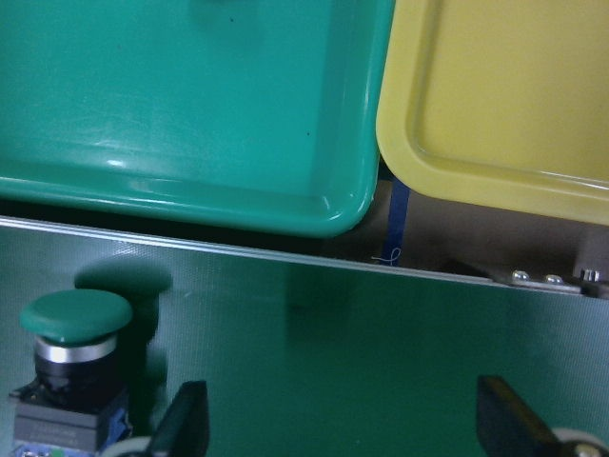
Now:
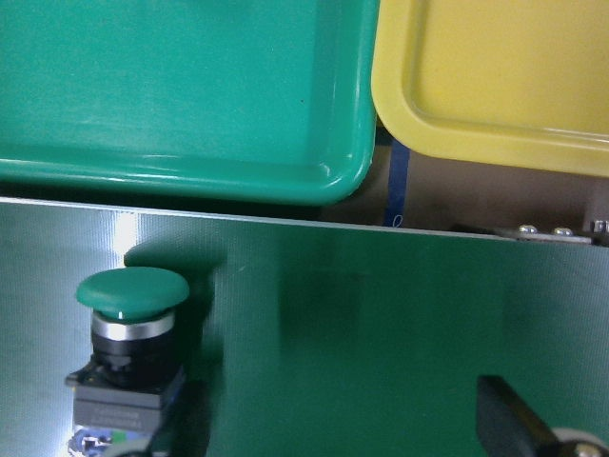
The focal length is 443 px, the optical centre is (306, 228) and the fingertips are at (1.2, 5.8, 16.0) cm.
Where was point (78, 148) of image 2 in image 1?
[87, 169]
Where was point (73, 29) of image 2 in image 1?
[89, 53]
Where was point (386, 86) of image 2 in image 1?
[390, 127]
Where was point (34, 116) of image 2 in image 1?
[47, 136]
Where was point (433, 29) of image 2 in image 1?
[438, 71]
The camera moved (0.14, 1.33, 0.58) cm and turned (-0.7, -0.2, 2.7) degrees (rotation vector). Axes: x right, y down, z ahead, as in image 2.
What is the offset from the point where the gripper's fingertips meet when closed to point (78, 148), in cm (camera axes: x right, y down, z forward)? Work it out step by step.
In image 1: (87, 169)
Lens distortion: small
Without the rotation = (87, 169) rotated by (0.7, 0.2, -2.7) degrees = (86, 174)
Shift in y = 174 - 148 = 26 px
Pixels from centre = 174 - 228 = -54 px
Depth = (focal length * move down - pixels from centre * move ahead) / shift = (443 * 1.33 - (-54) * 0.58) / 26 = (589.19 - (-31.32)) / 26 = 620.51 / 26 = 23.9 cm
Right of the camera = (x - centre x) * depth / focal length = (78 - 306) * 23.9 / 443 = -12.3 cm
Down from the camera = (y - centre y) * depth / focal length = (148 - 228) * 23.9 / 443 = -4.3 cm
From the fingertips = (right, down, depth) - fingertips = (-12.3, -4.3, 23.9) - (1.2, 5.8, 16.0) = (-13.5, -10.1, 7.9) cm
Is that point where the fingertips would close? no
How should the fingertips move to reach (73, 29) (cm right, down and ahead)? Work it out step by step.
In image 1: (89, 53)
Lens distortion: small
Without the rotation = (89, 53) rotated by (0.7, 0.2, -2.7) degrees = (82, 57)
Shift in y = 57 - 29 = 28 px
Pixels from centre = 57 - 228 = -171 px
Depth = (focal length * move down - pixels from centre * move ahead) / shift = (443 * 1.33 - (-171) * 0.58) / 28 = (589.19 - (-99.18)) / 28 = 688.37 / 28 = 24.6 cm
Right of the camera = (x - centre x) * depth / focal length = (73 - 306) * 24.6 / 443 = -12.9 cm
Down from the camera = (y - centre y) * depth / focal length = (29 - 228) * 24.6 / 443 = -11.1 cm
From the fingertips = (right, down, depth) - fingertips = (-12.9, -11.1, 24.6) - (1.2, 5.8, 16.0) = (-14.1, -16.9, 8.6) cm
Is that point where the fingertips would close? no
